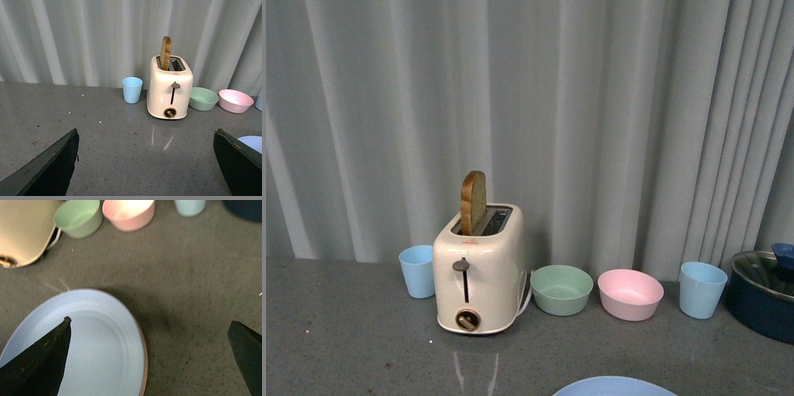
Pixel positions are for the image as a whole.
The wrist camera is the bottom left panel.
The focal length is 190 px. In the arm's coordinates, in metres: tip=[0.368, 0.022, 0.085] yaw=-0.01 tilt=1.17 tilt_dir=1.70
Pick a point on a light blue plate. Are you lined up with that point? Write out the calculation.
Light blue plate: at (79, 344)
Where the gripper would land if lowered straight down: (181, 381)
Gap right in the picture ≈ -0.146 m
Gap up in the picture ≈ 0.054 m
Picture right, in the arm's axes = (cos(yaw), sin(yaw)) = (cos(-0.01), sin(-0.01)) = (1.000, -0.010)
Picture up, in the arm's axes = (-sin(yaw), cos(yaw)) = (0.010, 1.000)
Move = gap right × picture right + gap up × picture up = -0.146 × (1.000, -0.010) + 0.054 × (0.010, 1.000) = (-0.145, 0.055) m
Goal = tip + move = (0.368, 0.022) + (-0.145, 0.055) = (0.223, 0.077) m
Distance to move = √((-0.145)² + 0.055²) = 0.155 m
Lined up (within 0.02 m)? 0.155 ≥ 0.02, so no
